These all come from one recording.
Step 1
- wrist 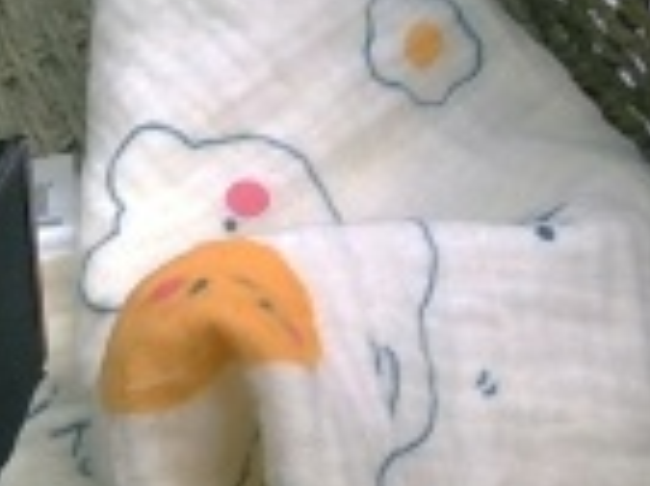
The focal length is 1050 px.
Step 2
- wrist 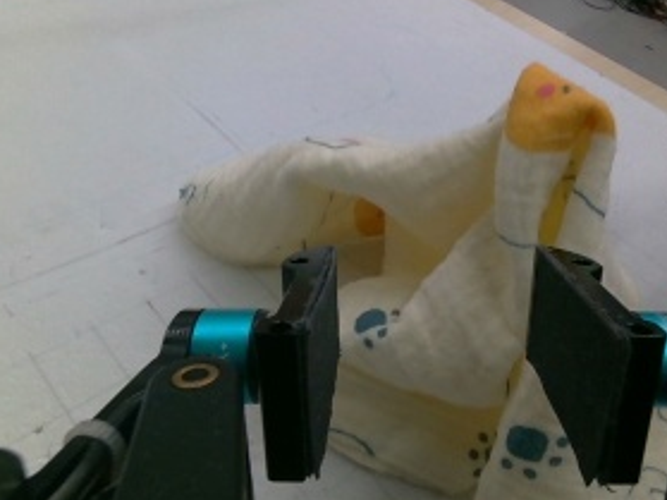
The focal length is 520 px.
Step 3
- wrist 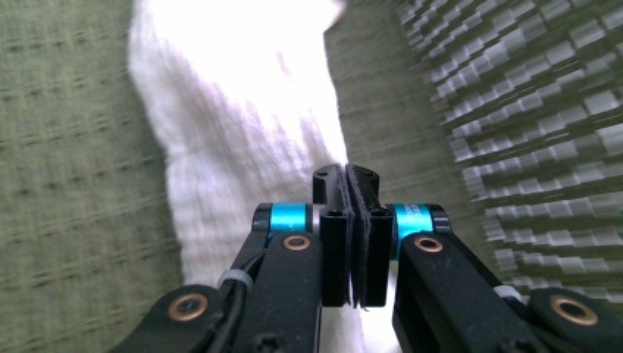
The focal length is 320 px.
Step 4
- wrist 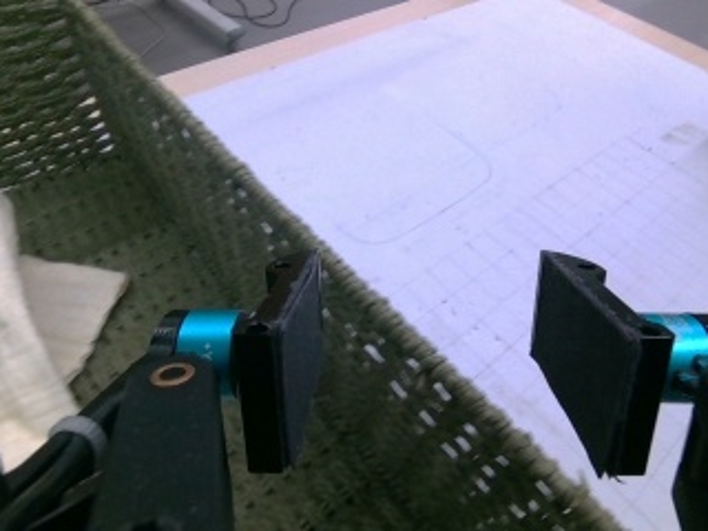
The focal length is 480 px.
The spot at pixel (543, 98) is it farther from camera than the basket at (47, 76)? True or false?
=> true
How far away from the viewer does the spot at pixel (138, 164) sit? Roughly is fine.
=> 0.32 m
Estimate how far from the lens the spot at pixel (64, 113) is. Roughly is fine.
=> 0.32 m
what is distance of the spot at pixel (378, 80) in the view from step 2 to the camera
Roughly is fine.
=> 0.35 m
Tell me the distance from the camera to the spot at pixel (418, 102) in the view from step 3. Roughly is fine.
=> 0.20 m
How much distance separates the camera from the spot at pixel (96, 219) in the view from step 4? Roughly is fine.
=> 0.32 m
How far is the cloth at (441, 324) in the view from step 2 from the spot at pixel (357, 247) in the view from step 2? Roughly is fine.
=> 0.09 m
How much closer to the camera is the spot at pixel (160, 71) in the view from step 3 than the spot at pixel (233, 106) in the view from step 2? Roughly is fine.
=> 0.14 m
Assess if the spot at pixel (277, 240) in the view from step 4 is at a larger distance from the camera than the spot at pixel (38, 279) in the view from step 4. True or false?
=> false
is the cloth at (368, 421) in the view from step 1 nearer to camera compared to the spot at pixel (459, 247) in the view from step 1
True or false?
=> true
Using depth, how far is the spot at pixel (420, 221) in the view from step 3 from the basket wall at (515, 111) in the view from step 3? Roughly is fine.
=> 0.11 m
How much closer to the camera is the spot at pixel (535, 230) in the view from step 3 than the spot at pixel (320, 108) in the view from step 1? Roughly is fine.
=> 0.05 m
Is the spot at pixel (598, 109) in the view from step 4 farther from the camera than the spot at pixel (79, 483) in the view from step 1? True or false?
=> true
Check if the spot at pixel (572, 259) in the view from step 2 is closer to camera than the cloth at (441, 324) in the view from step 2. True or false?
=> true
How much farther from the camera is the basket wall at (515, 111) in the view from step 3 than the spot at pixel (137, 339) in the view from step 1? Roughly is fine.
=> 0.04 m
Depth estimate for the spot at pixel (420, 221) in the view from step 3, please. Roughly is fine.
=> 0.08 m
